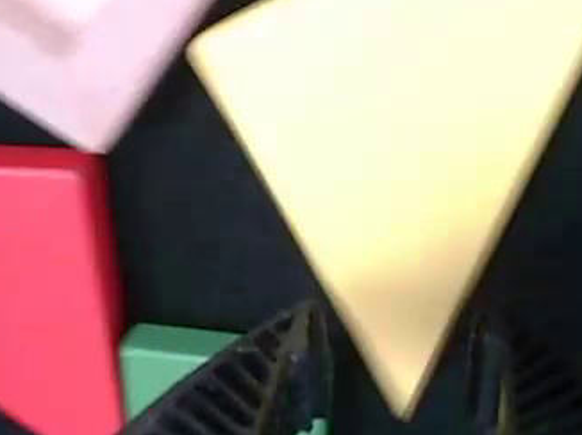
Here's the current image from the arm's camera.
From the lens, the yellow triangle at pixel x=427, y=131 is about 0.113m away.
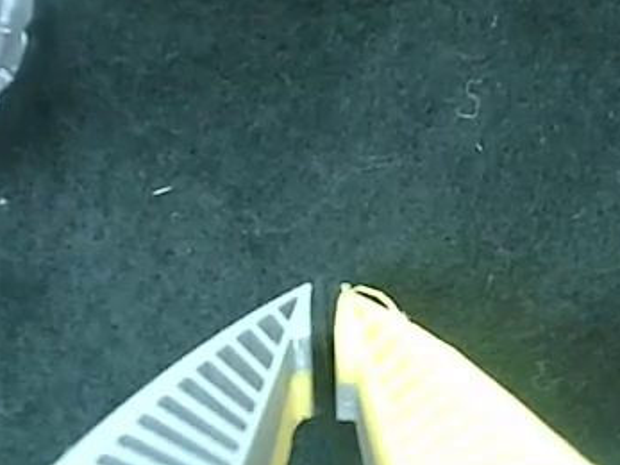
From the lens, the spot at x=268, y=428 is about 0.106m away.
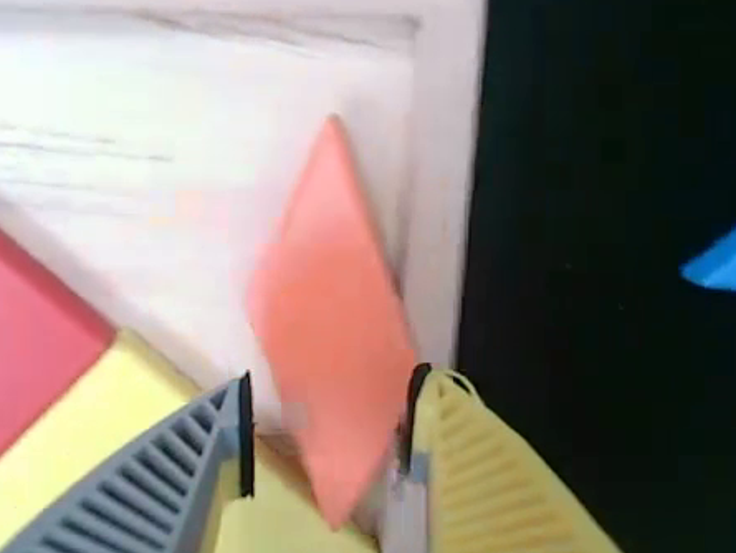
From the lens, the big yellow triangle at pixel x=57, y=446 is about 0.135m away.
